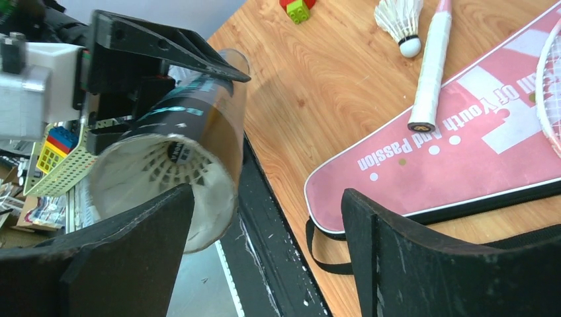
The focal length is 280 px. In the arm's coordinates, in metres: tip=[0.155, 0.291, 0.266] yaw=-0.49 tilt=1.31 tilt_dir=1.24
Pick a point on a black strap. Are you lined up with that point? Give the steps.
Black strap: pixel (341, 269)
Spot straight below the gripper: (376, 237)
Error right in the image ~ -0.047 m
Error up in the image ~ -0.035 m
Image right, in the arm's axes = (cos(yaw), sin(yaw)) = (cos(-0.49), sin(-0.49)) = (0.882, -0.471)
Image up, in the arm's axes = (-sin(yaw), cos(yaw)) = (0.471, 0.882)
Move = error right * image right + error up * image up = -0.047 * (0.882, -0.471) + (-0.035) * (0.471, 0.882) = (-0.058, -0.009) m
Target = tip + move = (0.155, 0.291) + (-0.058, -0.009) = (0.097, 0.282) m
Distance to move = sqrt((-0.058)**2 + (-0.009)**2) = 0.059 m
Lined up (within 0.02 m)? 0.059 >= 0.02, so no
